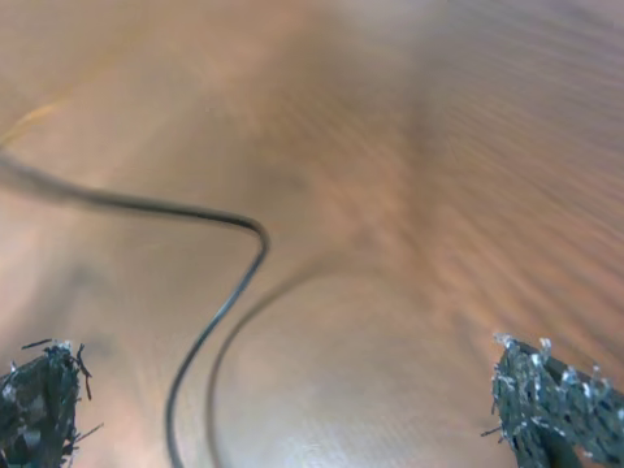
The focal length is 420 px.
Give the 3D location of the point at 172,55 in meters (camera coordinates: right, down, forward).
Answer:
(-0.205, -0.261, 0.598)

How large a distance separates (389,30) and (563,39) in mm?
149

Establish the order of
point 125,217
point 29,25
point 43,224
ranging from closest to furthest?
1. point 125,217
2. point 43,224
3. point 29,25

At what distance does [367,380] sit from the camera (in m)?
0.222

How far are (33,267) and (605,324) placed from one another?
1.625 feet

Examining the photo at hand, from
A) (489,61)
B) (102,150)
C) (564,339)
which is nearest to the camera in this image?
(564,339)

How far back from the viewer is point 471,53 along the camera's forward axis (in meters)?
0.327

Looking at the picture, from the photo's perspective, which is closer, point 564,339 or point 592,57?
point 564,339

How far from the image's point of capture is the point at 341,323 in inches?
9.68

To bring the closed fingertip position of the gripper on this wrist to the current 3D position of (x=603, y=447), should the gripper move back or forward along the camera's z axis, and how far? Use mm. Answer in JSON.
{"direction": "back", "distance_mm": 29}

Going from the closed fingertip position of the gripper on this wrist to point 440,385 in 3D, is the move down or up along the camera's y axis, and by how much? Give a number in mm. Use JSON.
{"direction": "down", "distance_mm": 38}

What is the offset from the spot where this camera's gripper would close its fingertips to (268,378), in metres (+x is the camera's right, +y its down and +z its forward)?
(-0.018, 0.050, 0.150)

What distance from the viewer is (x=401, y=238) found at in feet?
0.856

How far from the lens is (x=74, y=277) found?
0.389 meters

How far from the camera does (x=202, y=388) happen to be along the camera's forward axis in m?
0.260

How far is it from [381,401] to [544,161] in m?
0.162

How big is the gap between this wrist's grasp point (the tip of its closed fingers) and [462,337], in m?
0.146

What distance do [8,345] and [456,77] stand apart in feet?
1.497

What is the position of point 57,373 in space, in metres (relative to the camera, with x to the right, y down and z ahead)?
(-0.054, 0.030, 0.085)

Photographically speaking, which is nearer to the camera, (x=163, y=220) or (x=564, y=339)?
(x=564, y=339)

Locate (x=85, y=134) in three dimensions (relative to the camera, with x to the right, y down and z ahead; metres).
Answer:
(-0.327, -0.144, 0.580)

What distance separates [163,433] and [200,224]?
0.541 ft

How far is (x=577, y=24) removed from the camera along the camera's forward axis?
0.298 m

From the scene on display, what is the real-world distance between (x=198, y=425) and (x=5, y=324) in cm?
28.5

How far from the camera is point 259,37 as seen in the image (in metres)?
0.503

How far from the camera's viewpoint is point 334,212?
11.61 inches

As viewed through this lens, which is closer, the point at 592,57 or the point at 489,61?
the point at 592,57
